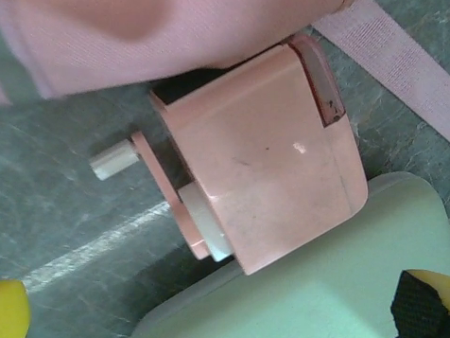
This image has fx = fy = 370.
Input: Which half of the photo should I crop off to remove the crank near (x=111, y=162), left or right?
Output: left
Input: Does moving the little pink boxy plastic gadget near (x=262, y=174) rightward, as the camera sees it, eat into the gap between it and the crank near (x=111, y=162)?
Output: no
